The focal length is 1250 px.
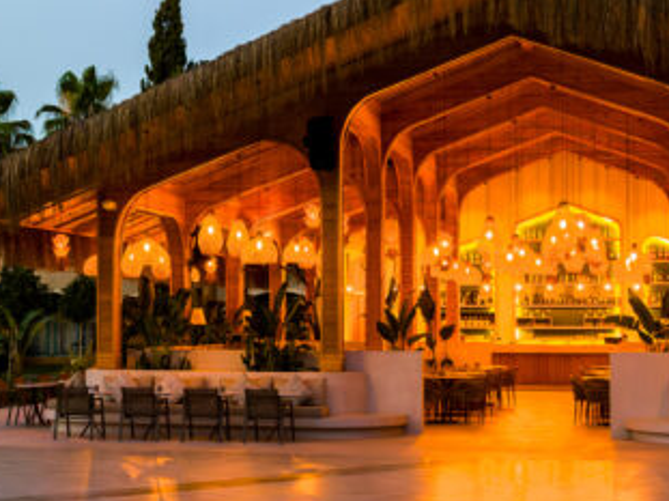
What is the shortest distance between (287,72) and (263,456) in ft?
17.6

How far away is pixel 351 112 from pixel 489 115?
14.7ft

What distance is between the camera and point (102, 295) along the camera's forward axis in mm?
21055

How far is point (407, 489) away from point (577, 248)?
37.9 ft

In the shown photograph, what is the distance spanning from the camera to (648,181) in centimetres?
2717

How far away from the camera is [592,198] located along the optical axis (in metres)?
27.6

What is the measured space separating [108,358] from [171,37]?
18872 millimetres

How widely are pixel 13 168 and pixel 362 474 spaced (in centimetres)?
892

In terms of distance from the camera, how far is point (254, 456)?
1527 cm

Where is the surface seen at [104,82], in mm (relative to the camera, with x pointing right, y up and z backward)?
(-8235, 5949, -44635)

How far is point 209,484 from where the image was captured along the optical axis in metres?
12.2

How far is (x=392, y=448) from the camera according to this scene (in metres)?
16.6

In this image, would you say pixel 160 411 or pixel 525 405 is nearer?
pixel 160 411

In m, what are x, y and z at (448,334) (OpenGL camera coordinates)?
(1.89, -1.44, -21.53)

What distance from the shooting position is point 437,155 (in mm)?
25820

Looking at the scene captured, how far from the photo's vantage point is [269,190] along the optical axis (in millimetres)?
25833

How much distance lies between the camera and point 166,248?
25337 millimetres

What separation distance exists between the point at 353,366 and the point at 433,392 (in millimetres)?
2668

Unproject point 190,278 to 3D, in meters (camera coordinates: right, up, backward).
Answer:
(-3.02, -0.59, -26.01)

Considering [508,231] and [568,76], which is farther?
[508,231]

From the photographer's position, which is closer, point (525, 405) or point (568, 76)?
point (568, 76)
